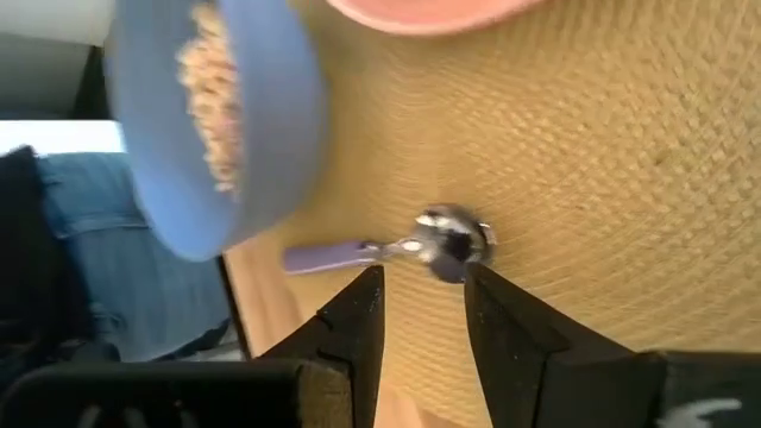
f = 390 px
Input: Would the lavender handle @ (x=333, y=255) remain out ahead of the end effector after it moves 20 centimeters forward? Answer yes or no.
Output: no
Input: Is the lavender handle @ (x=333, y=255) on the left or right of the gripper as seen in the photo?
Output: left
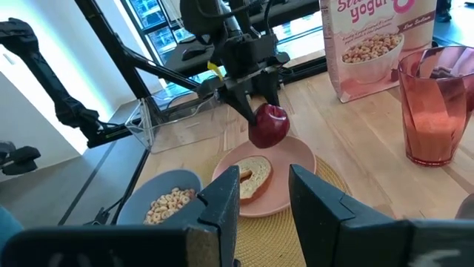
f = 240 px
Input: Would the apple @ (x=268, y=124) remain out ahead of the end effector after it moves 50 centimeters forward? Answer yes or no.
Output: no
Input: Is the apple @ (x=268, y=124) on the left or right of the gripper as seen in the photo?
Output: right
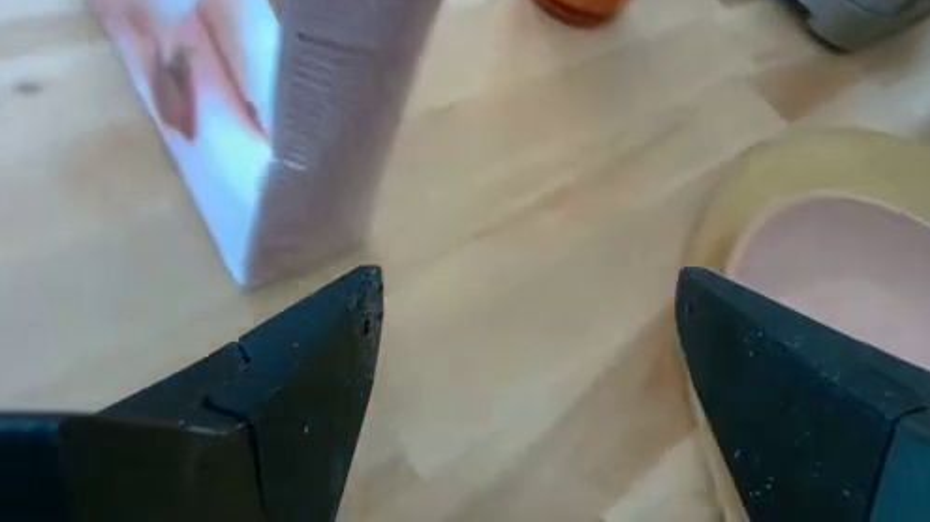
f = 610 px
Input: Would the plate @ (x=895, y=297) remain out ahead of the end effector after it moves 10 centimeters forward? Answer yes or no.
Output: yes
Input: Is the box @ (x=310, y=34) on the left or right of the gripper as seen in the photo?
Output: left
